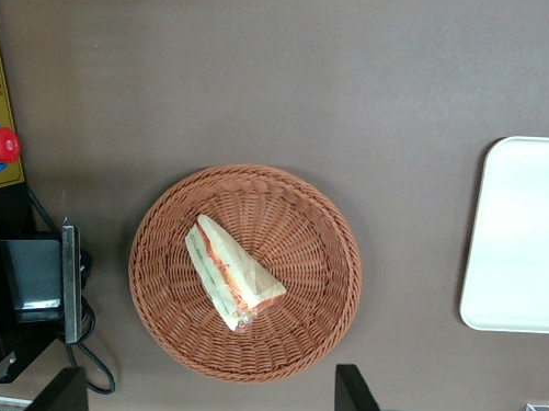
Tell me how far it is between the sandwich at [232, 271] and the basket at [326, 289].
0.153m.

the basket at [326, 289], width
0.292m.

Which is the closer of the two, the sandwich at [232, 271] or the basket at [326, 289]?
The sandwich.

Would a ruler show the sandwich at [232, 271] as wider than 0.051m? Write 1 for yes and 0 for no.
1

